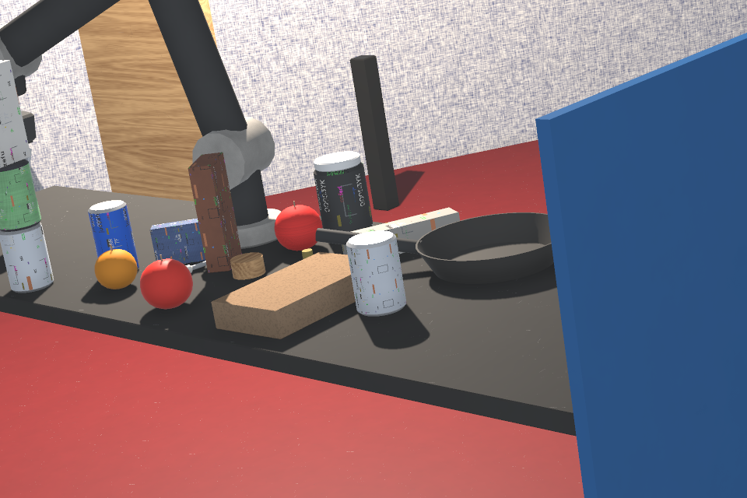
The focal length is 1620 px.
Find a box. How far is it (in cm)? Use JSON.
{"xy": [215, 211], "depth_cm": 267.9}
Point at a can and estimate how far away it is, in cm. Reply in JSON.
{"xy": [18, 198], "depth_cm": 272.3}
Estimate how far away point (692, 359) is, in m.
2.034
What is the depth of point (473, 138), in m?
6.011
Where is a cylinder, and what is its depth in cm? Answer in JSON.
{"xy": [247, 265], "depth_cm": 264.0}
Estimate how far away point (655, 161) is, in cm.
193.8
